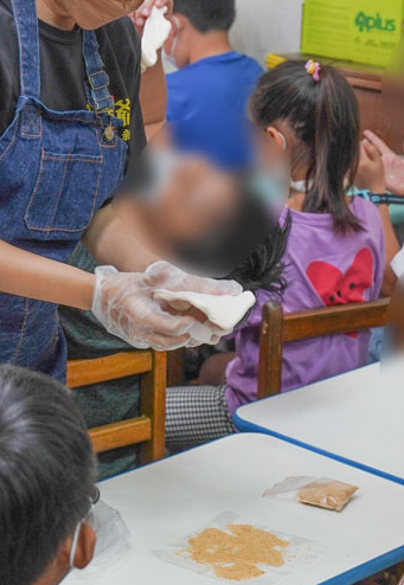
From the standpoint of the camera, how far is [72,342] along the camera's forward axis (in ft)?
7.30

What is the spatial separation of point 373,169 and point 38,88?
1.46 meters

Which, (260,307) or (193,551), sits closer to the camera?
(193,551)

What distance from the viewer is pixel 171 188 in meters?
1.21

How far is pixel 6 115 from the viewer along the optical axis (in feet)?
4.61

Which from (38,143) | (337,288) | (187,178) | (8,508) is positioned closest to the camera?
(8,508)

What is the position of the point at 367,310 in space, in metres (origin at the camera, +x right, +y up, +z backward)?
(0.32, -0.03, -2.33)

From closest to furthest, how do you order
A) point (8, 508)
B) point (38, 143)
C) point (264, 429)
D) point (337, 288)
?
point (8, 508) → point (38, 143) → point (264, 429) → point (337, 288)

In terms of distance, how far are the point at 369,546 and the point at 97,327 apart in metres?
0.75

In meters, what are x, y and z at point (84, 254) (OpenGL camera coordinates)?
(-0.21, 0.07, -2.13)

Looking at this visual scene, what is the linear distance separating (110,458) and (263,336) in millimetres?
372

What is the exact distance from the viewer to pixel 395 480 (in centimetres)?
189

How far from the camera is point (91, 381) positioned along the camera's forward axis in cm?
210

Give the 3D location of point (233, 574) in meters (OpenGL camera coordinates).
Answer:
(0.04, -0.36, -1.58)

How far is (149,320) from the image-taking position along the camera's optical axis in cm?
142

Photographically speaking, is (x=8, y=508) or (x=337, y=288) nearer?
(x=8, y=508)

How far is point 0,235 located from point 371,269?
1.18 metres

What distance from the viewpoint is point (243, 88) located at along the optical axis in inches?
56.8

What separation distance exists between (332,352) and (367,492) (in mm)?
648

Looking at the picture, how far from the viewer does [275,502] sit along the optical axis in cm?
179

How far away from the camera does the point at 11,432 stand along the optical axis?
101cm

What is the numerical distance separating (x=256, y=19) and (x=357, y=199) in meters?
1.80
